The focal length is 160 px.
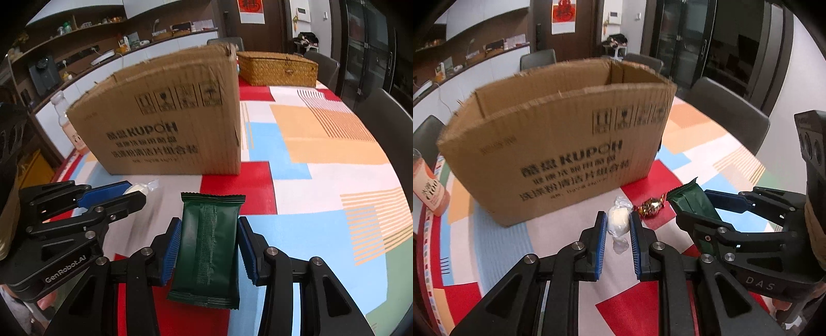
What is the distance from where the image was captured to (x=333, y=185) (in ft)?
0.582

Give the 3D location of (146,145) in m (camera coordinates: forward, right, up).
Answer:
(0.185, -0.077, 0.040)

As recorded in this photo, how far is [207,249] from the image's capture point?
0.353ft

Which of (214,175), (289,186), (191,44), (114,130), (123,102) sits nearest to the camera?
(123,102)

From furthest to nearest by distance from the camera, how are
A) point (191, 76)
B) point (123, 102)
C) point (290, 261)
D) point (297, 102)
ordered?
1. point (297, 102)
2. point (123, 102)
3. point (191, 76)
4. point (290, 261)

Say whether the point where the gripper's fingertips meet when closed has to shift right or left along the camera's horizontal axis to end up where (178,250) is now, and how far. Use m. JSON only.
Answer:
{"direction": "left", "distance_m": 0.024}

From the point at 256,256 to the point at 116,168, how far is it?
0.818ft

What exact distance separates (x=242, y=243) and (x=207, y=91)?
0.396 ft

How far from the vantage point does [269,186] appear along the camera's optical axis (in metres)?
0.197

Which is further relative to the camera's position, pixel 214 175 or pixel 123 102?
pixel 214 175

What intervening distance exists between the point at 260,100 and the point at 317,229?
317mm

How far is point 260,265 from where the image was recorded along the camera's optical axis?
7.0cm

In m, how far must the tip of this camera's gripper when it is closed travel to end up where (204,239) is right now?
0.020

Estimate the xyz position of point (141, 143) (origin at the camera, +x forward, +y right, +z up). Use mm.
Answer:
(181, -82, 43)

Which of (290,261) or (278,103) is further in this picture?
(278,103)

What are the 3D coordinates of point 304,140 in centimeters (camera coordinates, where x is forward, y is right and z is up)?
(23.9, 16.9, 6.7)

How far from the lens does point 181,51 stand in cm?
19.6

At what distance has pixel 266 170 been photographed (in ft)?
0.700

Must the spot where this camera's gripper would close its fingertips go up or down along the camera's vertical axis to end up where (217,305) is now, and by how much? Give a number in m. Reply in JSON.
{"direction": "down", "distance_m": 0.052}

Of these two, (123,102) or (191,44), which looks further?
(191,44)

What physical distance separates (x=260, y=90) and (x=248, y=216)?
37.1 centimetres

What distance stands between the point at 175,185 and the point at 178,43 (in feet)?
6.417

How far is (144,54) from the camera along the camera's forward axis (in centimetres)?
138.3

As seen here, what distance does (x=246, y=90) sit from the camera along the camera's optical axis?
383 millimetres

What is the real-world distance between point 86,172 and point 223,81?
1.133ft

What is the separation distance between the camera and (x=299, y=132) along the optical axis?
25.4 cm

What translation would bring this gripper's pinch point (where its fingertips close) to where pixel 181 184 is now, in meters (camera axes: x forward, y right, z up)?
(0.092, -0.039, 0.028)
